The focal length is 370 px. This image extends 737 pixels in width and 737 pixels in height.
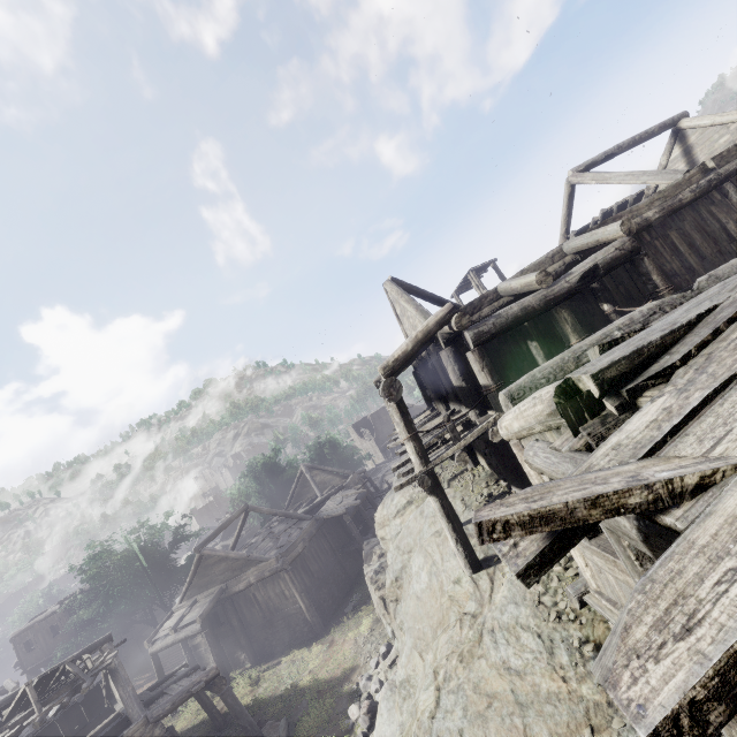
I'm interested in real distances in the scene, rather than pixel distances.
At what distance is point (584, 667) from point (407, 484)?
4360mm

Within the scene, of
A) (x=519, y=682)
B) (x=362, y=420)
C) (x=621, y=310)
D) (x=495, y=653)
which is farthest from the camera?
(x=362, y=420)

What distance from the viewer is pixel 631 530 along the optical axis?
270 centimetres

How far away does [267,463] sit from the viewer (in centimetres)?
4528

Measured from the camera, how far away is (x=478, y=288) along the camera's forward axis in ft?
86.6

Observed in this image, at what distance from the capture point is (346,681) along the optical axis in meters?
15.2

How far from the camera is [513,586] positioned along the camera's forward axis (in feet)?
24.1

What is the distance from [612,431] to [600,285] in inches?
380

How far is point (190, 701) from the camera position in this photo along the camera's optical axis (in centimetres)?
2022

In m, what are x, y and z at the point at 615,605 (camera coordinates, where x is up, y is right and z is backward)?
(-3.02, 3.15, -4.70)

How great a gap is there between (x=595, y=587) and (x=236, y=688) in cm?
2201

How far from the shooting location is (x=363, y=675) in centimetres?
1420

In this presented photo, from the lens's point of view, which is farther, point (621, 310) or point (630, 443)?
point (621, 310)

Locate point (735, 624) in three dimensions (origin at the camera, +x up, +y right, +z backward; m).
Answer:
(-0.86, 1.23, -1.23)

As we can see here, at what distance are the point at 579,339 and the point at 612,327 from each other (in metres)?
3.59

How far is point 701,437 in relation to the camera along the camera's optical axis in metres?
2.09

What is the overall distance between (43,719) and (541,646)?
1717cm

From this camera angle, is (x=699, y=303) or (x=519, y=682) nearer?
(x=699, y=303)

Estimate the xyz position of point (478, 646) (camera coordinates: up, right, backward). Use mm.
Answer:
(-4867, 1925, -6449)

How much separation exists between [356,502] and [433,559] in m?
16.1

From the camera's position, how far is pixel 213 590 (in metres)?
22.8

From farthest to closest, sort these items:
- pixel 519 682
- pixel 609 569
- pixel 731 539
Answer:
pixel 519 682 → pixel 609 569 → pixel 731 539

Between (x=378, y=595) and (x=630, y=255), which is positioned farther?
(x=378, y=595)
